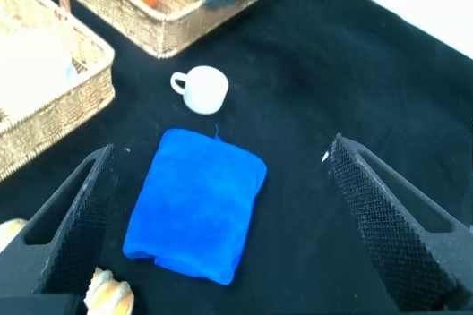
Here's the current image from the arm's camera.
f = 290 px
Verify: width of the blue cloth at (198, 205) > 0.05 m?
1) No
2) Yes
2
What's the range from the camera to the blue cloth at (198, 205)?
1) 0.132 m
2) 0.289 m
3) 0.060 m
2
